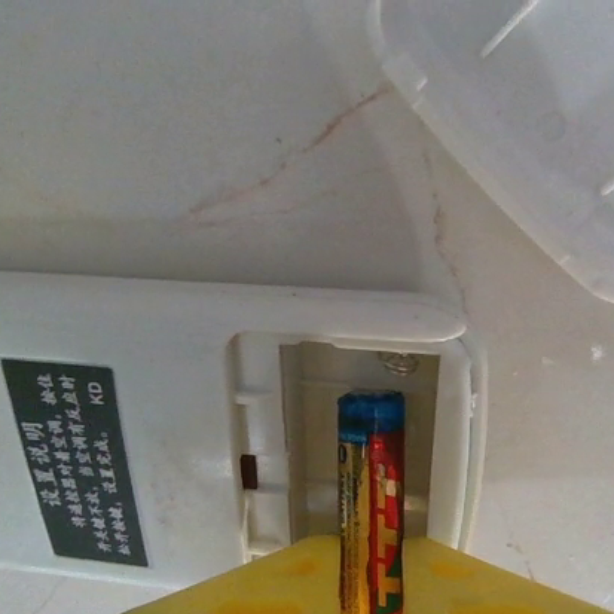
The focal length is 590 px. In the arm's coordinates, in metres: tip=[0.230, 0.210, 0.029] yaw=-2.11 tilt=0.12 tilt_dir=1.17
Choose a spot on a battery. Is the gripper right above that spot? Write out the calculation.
Battery: pixel (367, 415)
Spot straight below the gripper: (375, 565)
Gap right in the picture ≈ -0.002 m
Gap up in the picture ≈ 0.026 m
Picture right, in the arm's axes = (cos(yaw), sin(yaw)) = (cos(-2.11), sin(-2.11)) = (-0.513, -0.858)
Picture up, in the arm's axes = (-sin(yaw), cos(yaw)) = (0.858, -0.513)
Move = gap right × picture right + gap up × picture up = -0.002 × (-0.513, -0.858) + 0.026 × (0.858, -0.513) = (0.023, -0.012) m
Goal = tip + move = (0.230, 0.210) + (0.023, -0.012) = (0.253, 0.198) m
Distance to move = √(0.023² + (-0.012)²) = 0.026 m
Lined up (within 0.02 m)? 0.026 ≥ 0.02, so no
